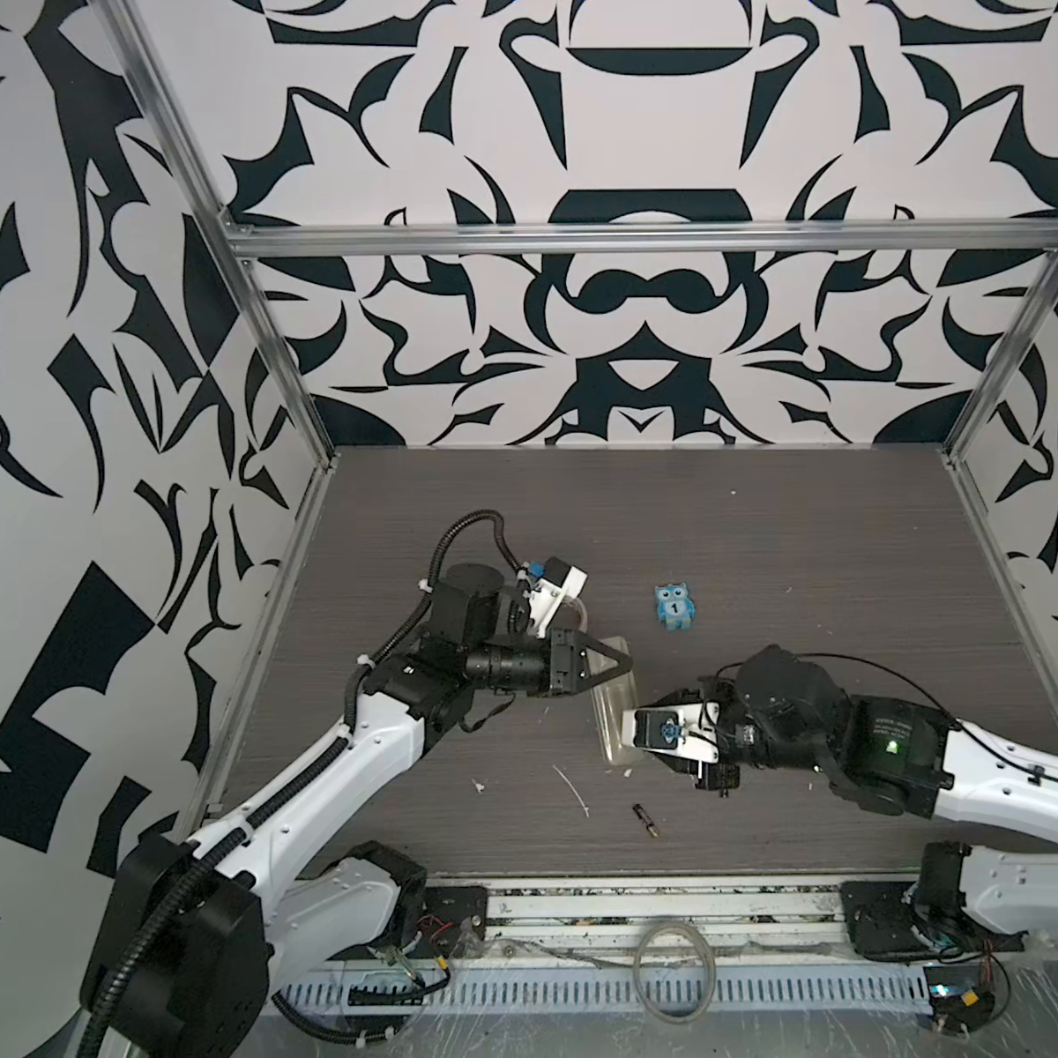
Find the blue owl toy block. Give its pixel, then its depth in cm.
(674, 603), 100.4 cm
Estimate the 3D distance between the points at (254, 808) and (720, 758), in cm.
37.6
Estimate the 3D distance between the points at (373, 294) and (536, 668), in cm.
67.1
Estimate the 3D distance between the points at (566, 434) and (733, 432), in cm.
31.4
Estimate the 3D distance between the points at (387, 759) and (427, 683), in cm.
8.8
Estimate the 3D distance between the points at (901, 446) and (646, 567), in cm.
56.9
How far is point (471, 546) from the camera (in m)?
0.62
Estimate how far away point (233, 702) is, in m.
0.97
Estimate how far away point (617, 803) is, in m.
0.84
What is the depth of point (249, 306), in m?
1.01
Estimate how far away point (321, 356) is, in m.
1.12
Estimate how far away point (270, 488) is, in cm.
111.4
